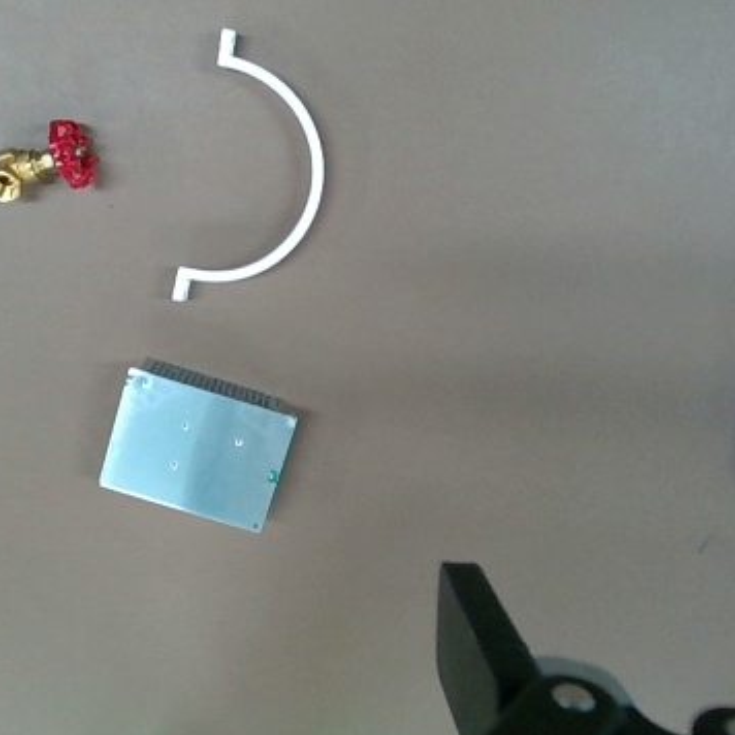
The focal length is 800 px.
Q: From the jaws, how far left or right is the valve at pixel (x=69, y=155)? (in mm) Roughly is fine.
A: left by 118 millimetres
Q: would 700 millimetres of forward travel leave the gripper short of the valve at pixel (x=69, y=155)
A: no
